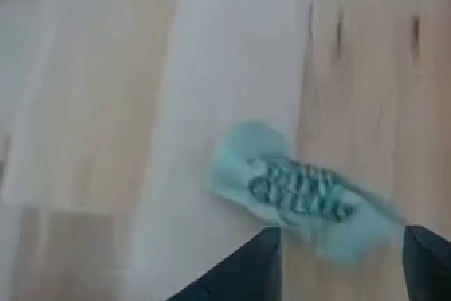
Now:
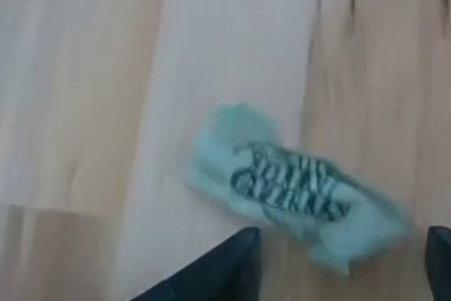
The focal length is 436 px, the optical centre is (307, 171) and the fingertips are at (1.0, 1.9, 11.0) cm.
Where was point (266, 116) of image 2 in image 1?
[277, 132]
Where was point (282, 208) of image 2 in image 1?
[295, 211]
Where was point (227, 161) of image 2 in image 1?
[244, 171]
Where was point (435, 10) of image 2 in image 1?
[407, 39]
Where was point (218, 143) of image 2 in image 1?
[235, 155]
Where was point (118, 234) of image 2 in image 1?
[133, 232]
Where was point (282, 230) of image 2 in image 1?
[292, 231]
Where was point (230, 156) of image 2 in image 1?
[246, 166]
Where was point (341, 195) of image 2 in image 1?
[346, 200]
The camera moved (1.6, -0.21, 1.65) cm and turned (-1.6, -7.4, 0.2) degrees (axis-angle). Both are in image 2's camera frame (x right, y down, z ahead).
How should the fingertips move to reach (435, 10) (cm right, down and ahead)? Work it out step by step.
In image 1: (407, 39)
Lens distortion: small
With the camera's turn undone = (407, 39) rotated by (1.6, 7.4, -0.2) degrees = (469, 20)
Parallax in x = 469 - 435 = 34 px
Pixels from centre = 469 - 307 = 162 px
Depth = (focal length * move right - pixels from centre * move ahead) / parallax = (436 * 1.6 - 162 * 1.65) / 34 = (697.6 - 267.3) / 34 = 430.3 / 34 = 12.7 cm
Right of the camera = (x - centre x) * depth / focal length = (435 - 307) * 12.7 / 436 = 3.7 cm
Down from the camera = (y - centre y) * depth / focal length = (10 - 171) * 12.7 / 436 = -4.7 cm
From the fingertips = (right, down, depth) - fingertips = (3.7, -4.7, 12.7) - (1.0, 1.9, 11.0) = (2.7, -6.6, 1.7) cm
Would closing now pinch that exact spot? no
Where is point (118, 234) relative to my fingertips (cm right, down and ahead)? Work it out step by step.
In image 1: (133, 232)
Lens distortion: small
With the camera's turn undone = (133, 232) rotated by (1.6, 7.4, -0.2) degrees = (196, 218)
Parallax in x = 196 - 118 = 78 px
Pixels from centre = 196 - 307 = -111 px
Depth = (focal length * move right - pixels from centre * move ahead) / parallax = (436 * 1.6 - (-111) * 1.65) / 78 = (697.6 - (-183.15)) / 78 = 880.75 / 78 = 11.3 cm
Right of the camera = (x - centre x) * depth / focal length = (118 - 307) * 11.3 / 436 = -4.9 cm
Down from the camera = (y - centre y) * depth / focal length = (234 - 171) * 11.3 / 436 = 1.6 cm
From the fingertips = (right, down, depth) - fingertips = (-4.9, 1.6, 11.3) - (1.0, 1.9, 11.0) = (-5.9, -0.3, 0.3) cm
Would closing now pinch that exact spot? no
